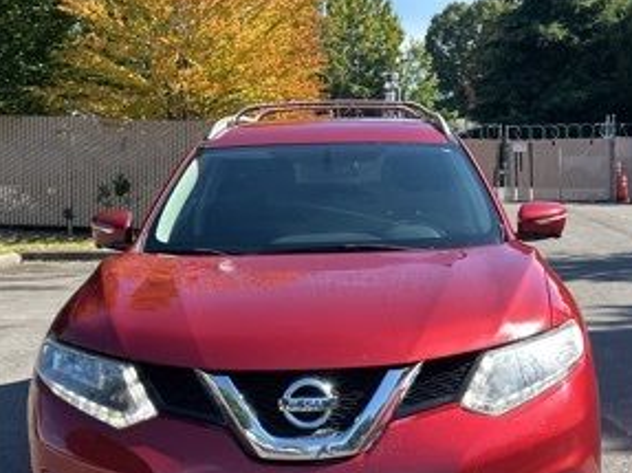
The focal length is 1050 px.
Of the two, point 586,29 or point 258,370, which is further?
point 586,29

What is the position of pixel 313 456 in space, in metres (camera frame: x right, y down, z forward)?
(0.00, 0.64, 3.04)

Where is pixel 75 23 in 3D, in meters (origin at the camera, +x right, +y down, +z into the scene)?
(-4.50, -4.02, 19.95)

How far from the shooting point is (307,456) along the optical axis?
9.96 feet

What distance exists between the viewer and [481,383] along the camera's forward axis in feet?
10.5

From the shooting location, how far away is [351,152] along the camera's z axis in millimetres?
4999

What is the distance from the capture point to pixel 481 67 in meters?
43.0

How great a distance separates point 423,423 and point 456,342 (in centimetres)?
28

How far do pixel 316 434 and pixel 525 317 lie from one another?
0.83m

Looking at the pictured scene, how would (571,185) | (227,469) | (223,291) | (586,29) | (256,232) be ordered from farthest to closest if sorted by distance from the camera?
(586,29)
(571,185)
(256,232)
(223,291)
(227,469)

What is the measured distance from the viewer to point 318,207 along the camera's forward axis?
4679 millimetres

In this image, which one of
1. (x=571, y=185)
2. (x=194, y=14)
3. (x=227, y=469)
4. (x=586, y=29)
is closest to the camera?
(x=227, y=469)

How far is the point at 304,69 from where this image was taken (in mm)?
19131

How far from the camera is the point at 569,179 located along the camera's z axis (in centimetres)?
3273

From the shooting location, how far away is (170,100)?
61.8ft

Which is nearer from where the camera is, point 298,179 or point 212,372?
point 212,372

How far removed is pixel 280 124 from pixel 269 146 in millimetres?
391

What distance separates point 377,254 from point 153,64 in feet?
48.9

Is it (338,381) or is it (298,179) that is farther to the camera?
(298,179)

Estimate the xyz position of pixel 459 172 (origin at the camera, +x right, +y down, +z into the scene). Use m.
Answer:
(0.67, -0.30, 4.86)

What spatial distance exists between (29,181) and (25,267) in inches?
183

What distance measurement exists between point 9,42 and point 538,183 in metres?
18.3

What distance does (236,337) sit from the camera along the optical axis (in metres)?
3.25
